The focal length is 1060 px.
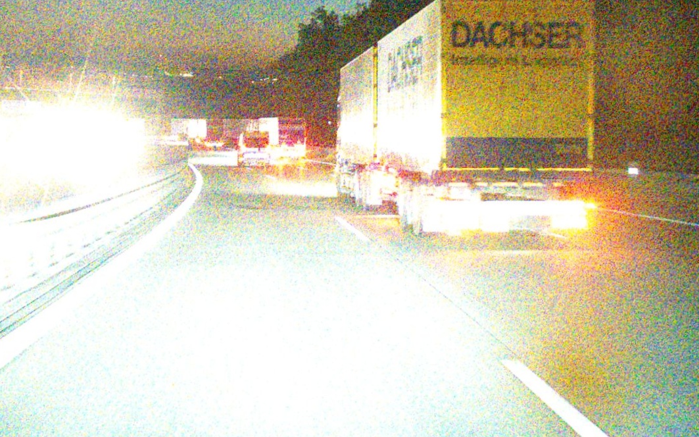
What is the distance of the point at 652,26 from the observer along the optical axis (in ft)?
150

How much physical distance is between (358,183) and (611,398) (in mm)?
23559

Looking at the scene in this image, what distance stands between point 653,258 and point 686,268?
4.58ft

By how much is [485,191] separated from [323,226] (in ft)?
21.5

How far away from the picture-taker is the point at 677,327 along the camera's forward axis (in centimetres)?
962

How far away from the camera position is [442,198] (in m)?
16.4

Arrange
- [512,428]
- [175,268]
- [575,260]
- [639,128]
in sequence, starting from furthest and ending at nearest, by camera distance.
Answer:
[639,128]
[575,260]
[175,268]
[512,428]

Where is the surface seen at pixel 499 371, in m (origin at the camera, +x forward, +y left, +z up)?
(7.62, -1.05, -1.02)

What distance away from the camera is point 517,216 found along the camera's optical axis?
18.7 m

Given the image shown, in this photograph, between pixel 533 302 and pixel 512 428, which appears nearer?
pixel 512 428

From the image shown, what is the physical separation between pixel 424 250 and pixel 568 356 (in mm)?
8737

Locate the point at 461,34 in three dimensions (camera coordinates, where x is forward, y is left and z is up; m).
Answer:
(16.15, -1.71, 2.67)

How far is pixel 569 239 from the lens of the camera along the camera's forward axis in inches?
754

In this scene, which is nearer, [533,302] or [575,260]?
[533,302]

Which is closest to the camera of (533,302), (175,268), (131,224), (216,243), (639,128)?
(533,302)

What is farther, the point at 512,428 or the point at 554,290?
the point at 554,290

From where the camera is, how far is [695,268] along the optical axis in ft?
47.9

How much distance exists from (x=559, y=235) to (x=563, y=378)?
34.0 ft

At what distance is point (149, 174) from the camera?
2495 cm

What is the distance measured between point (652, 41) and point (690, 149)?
671cm

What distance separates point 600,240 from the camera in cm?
1900

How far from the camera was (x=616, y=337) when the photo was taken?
30.1 feet

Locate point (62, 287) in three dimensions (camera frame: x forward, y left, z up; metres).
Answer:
(12.25, 3.33, -0.77)
